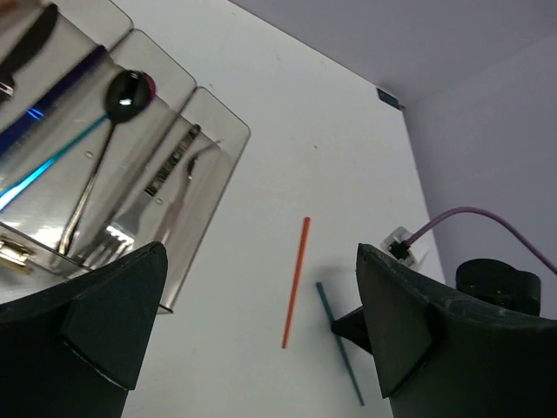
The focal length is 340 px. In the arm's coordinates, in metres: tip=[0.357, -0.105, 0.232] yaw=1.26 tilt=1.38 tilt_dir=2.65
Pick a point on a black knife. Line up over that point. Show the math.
Black knife: pixel (31, 43)
Going straight down, the gripper lands at: (99, 306)
Gap right in the image ≈ -0.111 m
Gap up in the image ≈ 0.226 m
Image right, in the arm's axes = (cos(yaw), sin(yaw)) = (cos(1.26), sin(1.26)) = (0.306, 0.952)
Image up, in the arm's axes = (-sin(yaw), cos(yaw)) = (-0.952, 0.306)
Move = gap right * image right + gap up * image up = -0.111 * (0.306, 0.952) + 0.226 * (-0.952, 0.306) = (-0.249, -0.037) m
Goal = tip + move = (0.357, -0.105) + (-0.249, -0.037) = (0.108, -0.142) m
Length of the move = sqrt((-0.249)^2 + (-0.037)^2) = 0.252 m
Lined up before moving (within 0.02 m)? 0.252 >= 0.02, so no
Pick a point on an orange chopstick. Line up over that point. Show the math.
Orange chopstick: pixel (306, 219)
Going straight down, the gripper lands at: (99, 306)
Gap right in the image ≈ 0.262 m
Gap up in the image ≈ 0.155 m
Image right, in the arm's axes = (cos(yaw), sin(yaw)) = (cos(1.26), sin(1.26)) = (0.306, 0.952)
Image up, in the arm's axes = (-sin(yaw), cos(yaw)) = (-0.952, 0.306)
Move = gap right * image right + gap up * image up = 0.262 * (0.306, 0.952) + 0.155 * (-0.952, 0.306) = (-0.067, 0.297) m
Goal = tip + move = (0.357, -0.105) + (-0.067, 0.297) = (0.290, 0.192) m
Length of the move = sqrt((-0.067)^2 + 0.297^2) = 0.304 m
Lined up before moving (within 0.02 m)? 0.304 >= 0.02, so no
